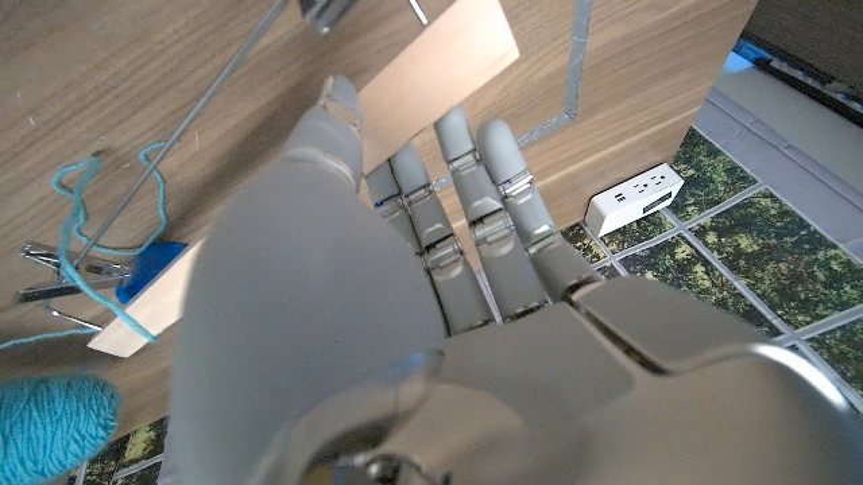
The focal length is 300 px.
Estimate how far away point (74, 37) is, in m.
0.194
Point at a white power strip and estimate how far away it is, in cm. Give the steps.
Position in the image: (637, 197)
Edges: (625, 182), (641, 216)
Size in pixels = sqrt((641 - 625)^2 + (216 - 182)^2) = 38 px
Actual size: about 6.8 cm
Distance from the camera = focal length * actual size / size in pixels = 300 * 6.8 / 38 = 53.7 cm
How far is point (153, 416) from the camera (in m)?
0.667
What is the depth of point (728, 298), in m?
0.472
